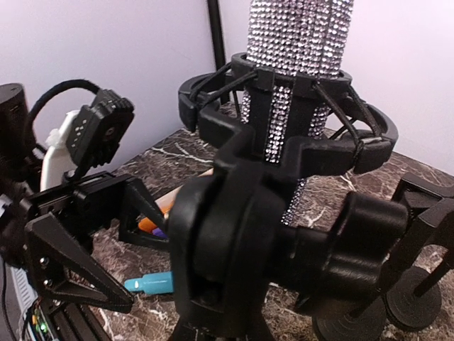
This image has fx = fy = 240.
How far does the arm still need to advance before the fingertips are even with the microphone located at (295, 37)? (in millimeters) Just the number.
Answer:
31
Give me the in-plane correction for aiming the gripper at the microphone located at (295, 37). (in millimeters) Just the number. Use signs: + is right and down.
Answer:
[+28, -98]
